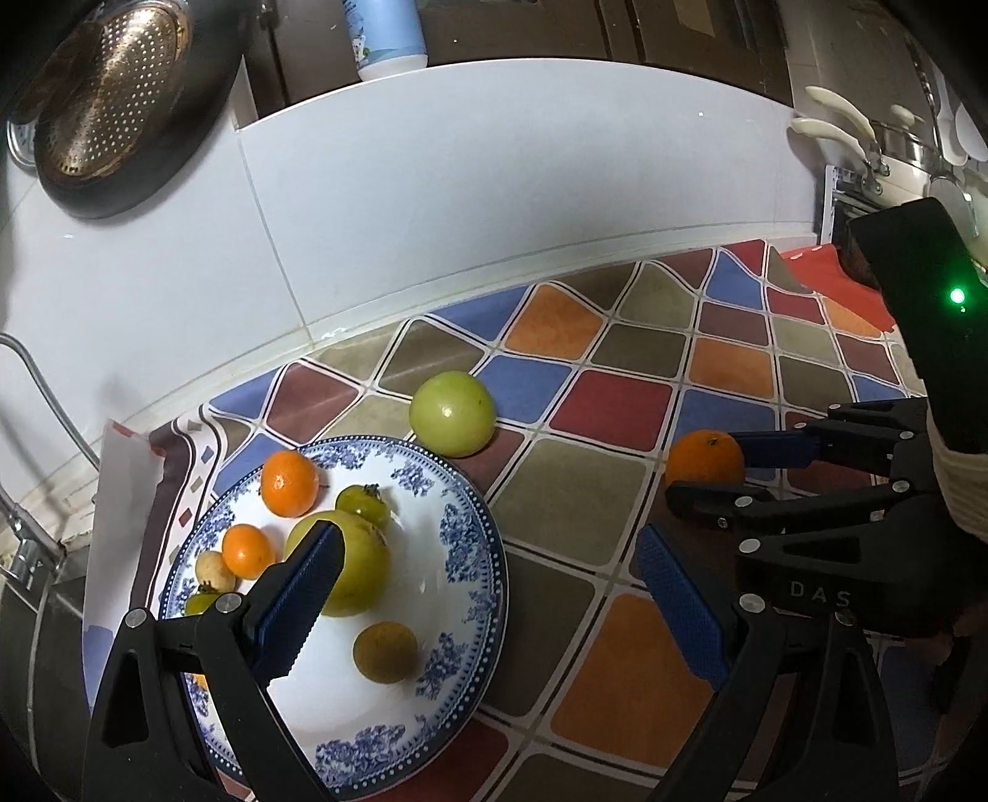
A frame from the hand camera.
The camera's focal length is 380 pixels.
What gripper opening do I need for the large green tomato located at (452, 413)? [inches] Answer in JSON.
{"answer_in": 1.9}
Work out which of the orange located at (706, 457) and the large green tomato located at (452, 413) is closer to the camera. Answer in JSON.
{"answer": "orange"}
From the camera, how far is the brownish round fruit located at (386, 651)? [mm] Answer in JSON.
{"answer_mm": 124}
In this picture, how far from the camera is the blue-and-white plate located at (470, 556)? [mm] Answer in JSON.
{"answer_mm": 163}
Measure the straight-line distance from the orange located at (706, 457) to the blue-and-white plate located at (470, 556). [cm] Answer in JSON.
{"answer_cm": 11.6}
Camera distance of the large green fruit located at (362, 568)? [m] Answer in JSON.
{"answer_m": 0.141}
